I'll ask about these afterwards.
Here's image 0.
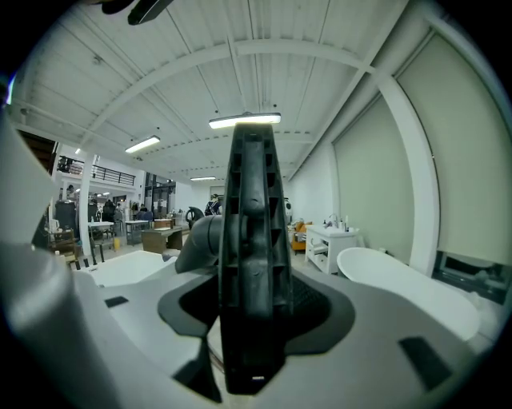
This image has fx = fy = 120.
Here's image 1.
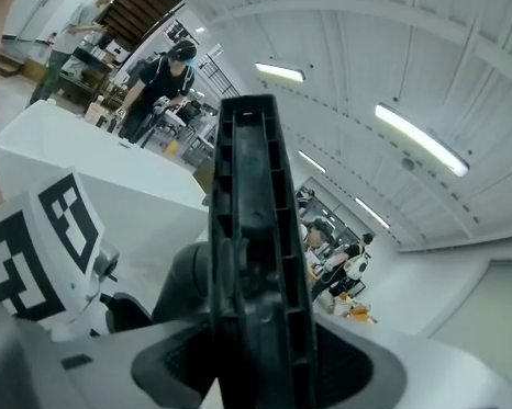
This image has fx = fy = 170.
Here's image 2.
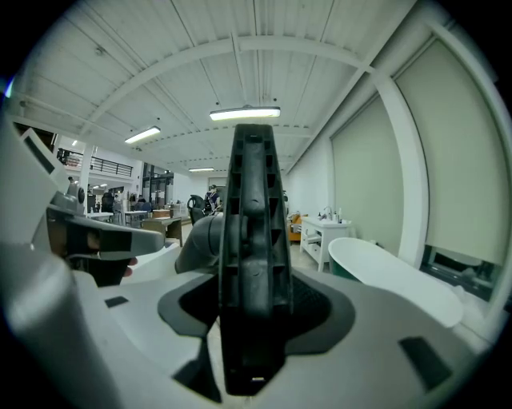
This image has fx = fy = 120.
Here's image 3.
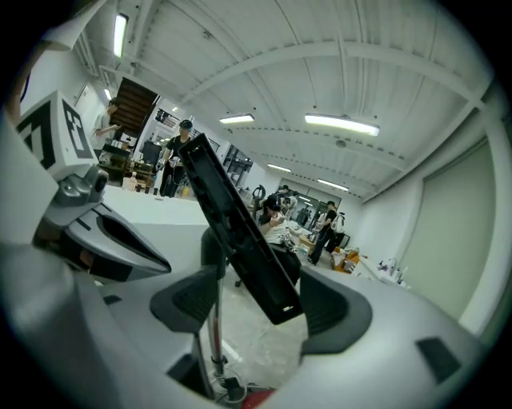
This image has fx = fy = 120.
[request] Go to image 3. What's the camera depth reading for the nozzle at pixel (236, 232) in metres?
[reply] 0.13 metres
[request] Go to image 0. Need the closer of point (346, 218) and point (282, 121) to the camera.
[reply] point (346, 218)
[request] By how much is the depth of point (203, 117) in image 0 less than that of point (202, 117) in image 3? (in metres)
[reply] 1.74 metres
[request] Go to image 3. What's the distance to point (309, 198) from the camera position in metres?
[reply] 4.55 metres
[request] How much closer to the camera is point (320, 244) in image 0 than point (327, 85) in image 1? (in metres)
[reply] 0.61 metres
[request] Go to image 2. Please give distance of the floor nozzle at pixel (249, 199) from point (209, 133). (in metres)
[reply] 3.38 metres
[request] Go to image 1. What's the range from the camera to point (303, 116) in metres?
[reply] 3.85 metres
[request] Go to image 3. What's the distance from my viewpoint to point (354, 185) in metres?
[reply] 3.54 metres
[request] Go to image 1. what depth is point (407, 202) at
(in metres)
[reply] 2.69 metres
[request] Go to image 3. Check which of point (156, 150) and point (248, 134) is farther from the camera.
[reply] point (248, 134)
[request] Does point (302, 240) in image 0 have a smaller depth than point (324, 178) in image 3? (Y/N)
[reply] Y
